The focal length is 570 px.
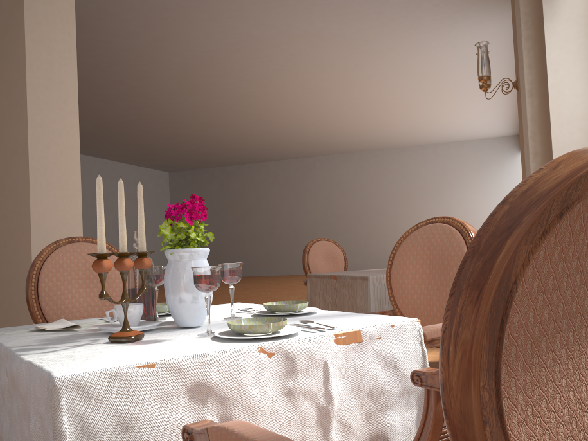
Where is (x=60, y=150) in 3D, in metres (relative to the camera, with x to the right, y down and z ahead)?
(-2.19, -0.66, 5.30)

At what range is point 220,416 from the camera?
0.94 meters

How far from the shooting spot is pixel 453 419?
0.51 metres

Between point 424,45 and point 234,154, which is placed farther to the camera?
point 234,154

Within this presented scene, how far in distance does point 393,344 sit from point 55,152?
4.79 m

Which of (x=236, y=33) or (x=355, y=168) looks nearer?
(x=236, y=33)

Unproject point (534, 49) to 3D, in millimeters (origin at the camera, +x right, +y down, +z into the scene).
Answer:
(1590, -1130, 3806)

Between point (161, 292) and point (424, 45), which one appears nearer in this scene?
point (424, 45)

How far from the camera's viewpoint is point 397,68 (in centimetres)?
1026

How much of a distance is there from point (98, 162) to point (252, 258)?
6115mm

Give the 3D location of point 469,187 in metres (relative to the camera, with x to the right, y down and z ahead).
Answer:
(5.42, -1.02, 17.74)

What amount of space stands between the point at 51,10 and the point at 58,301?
4.28 m

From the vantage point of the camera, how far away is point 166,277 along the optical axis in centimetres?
125

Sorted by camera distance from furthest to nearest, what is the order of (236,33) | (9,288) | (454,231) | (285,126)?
(285,126) → (236,33) → (9,288) → (454,231)

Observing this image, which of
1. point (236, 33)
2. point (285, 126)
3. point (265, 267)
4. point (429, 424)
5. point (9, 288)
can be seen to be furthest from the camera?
point (265, 267)

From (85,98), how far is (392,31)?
6134 mm

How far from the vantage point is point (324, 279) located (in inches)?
145

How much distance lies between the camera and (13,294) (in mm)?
4939

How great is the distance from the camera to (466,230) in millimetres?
1796

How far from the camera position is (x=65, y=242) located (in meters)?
2.06

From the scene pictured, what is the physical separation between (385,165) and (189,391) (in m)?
18.1

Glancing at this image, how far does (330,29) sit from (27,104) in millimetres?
4713

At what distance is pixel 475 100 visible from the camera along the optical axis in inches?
507
